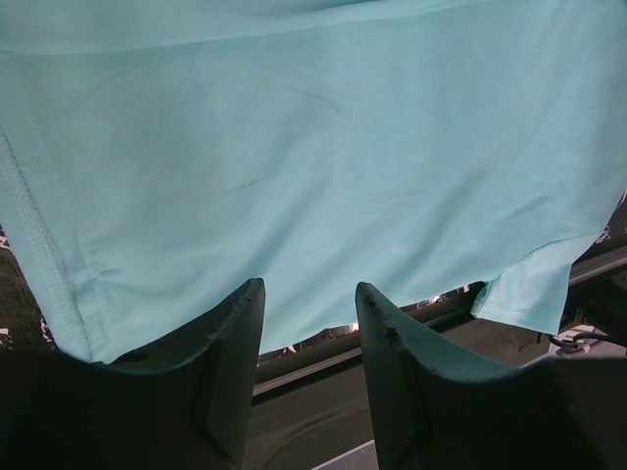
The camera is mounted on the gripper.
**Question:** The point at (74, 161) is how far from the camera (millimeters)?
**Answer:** 198 mm

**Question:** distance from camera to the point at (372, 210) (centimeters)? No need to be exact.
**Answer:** 29 cm

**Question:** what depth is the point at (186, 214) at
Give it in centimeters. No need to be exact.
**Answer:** 24 cm

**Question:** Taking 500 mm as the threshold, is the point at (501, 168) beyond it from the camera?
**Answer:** no

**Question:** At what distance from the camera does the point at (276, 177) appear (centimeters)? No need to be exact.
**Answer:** 25 cm

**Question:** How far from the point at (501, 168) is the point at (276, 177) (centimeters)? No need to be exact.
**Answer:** 21 cm

